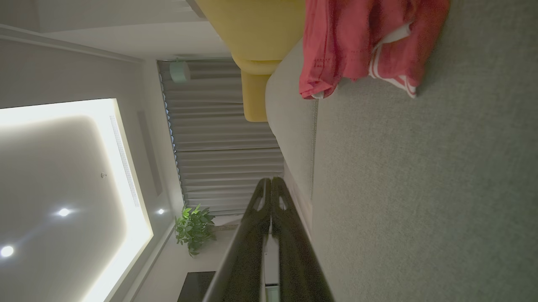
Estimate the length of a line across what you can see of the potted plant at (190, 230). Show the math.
Physical size: about 59.3 cm
Edge pixels: (175, 233), (212, 227)
Size in the image = sqrt((212 - 175)^2 + (233 - 227)^2) = 37 px
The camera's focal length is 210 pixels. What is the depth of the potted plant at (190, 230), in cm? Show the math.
Distance = focal length * physical size / size in the image = 210 * 59.3 / 37 = 336.6 cm
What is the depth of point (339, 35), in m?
0.147
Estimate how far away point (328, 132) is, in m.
0.315
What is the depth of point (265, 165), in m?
4.026
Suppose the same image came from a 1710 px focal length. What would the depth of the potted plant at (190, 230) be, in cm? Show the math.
Distance = focal length * physical size / size in the image = 1710 * 59.3 / 37 = 2740.6 cm
